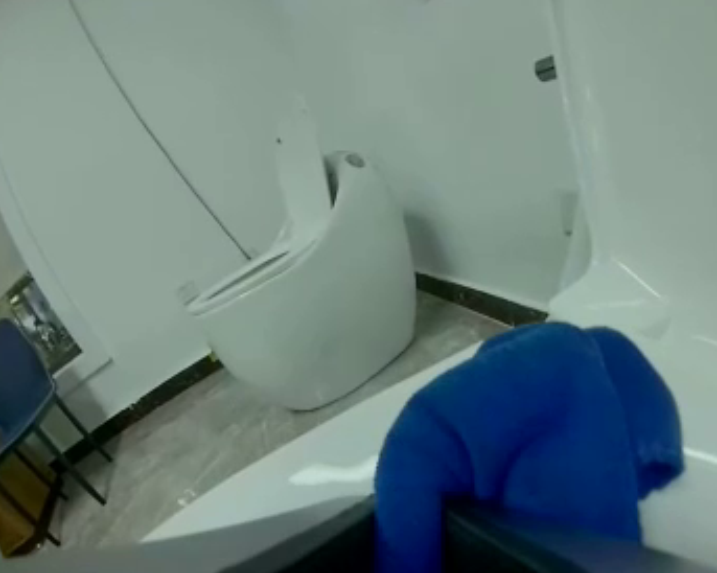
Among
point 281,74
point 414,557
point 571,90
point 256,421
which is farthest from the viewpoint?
point 281,74

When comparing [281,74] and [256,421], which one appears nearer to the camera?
[256,421]

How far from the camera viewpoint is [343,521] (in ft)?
0.24

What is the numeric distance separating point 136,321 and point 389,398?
167.8 cm

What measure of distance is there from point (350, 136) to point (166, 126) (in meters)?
0.83

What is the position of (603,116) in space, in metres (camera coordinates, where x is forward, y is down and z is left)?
(0.137, -0.101, -0.129)

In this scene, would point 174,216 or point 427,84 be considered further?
point 174,216

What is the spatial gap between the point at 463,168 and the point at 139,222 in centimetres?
138.9

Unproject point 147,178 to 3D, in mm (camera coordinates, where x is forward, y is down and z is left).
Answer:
(1331, -505, 953)

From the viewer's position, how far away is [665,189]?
0.12 metres

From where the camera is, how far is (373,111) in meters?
1.04

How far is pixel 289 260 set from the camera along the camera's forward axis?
773mm

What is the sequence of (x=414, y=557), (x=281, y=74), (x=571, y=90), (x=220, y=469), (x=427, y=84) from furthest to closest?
(x=281, y=74) → (x=220, y=469) → (x=427, y=84) → (x=571, y=90) → (x=414, y=557)

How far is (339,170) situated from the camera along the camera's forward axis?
2.682 feet

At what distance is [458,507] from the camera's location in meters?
0.08

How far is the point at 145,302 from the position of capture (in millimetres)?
1417

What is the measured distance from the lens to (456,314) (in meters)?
1.06

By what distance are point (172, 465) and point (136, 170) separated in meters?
1.24

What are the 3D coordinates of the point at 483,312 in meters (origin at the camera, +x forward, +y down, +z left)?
(0.980, 0.079, -0.411)

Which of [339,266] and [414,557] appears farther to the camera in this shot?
[339,266]

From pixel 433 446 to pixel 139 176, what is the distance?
1692 millimetres

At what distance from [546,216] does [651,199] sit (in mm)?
532

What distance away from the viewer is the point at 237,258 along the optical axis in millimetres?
1514
